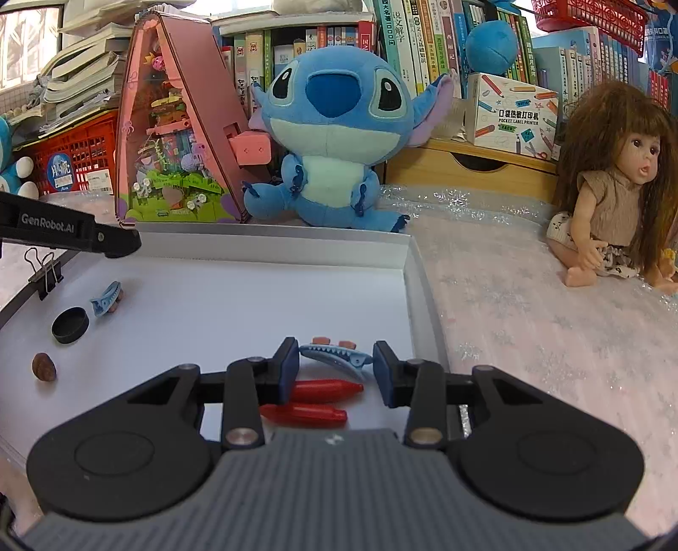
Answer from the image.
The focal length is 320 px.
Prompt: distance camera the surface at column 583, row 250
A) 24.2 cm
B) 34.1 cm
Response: A

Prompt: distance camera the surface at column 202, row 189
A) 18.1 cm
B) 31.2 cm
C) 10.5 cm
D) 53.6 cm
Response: B

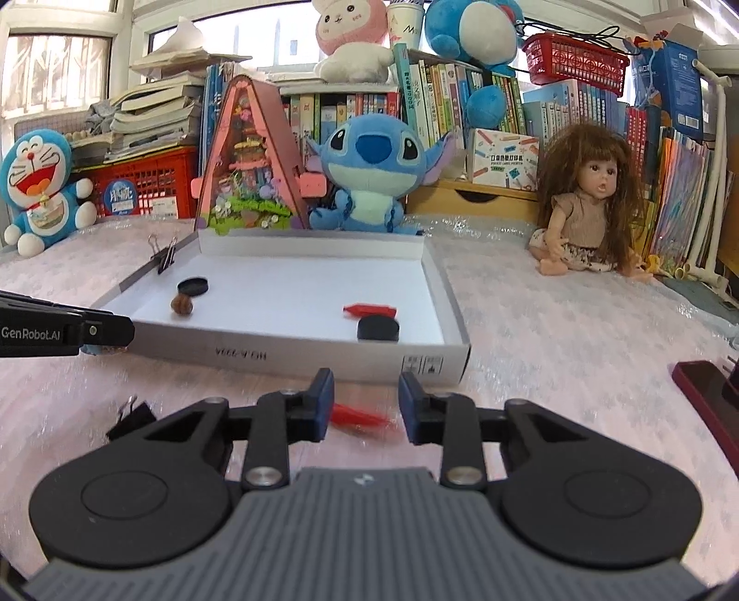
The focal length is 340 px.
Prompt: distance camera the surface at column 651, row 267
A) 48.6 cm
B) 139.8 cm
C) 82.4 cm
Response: A

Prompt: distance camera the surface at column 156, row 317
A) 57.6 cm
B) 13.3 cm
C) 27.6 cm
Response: C

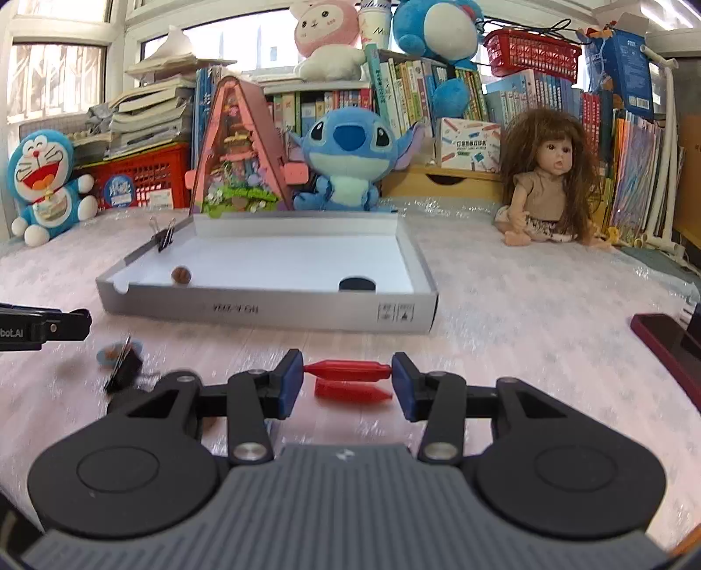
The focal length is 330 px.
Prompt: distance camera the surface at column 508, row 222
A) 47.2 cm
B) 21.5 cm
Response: A

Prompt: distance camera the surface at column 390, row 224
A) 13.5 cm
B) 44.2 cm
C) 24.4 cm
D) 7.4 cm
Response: B

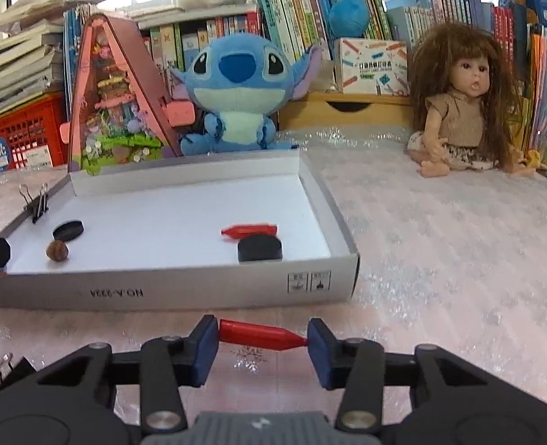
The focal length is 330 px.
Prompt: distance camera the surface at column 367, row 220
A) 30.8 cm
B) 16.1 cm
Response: A

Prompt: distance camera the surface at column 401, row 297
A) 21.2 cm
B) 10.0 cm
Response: A

